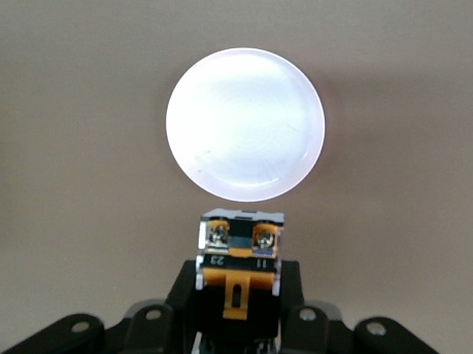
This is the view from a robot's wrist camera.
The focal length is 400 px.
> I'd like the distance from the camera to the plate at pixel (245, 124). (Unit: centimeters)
47.7 cm
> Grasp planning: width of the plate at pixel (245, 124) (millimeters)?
187 mm
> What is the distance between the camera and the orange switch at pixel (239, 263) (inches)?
5.3 in
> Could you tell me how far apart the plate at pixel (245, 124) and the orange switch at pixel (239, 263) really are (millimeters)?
348 mm
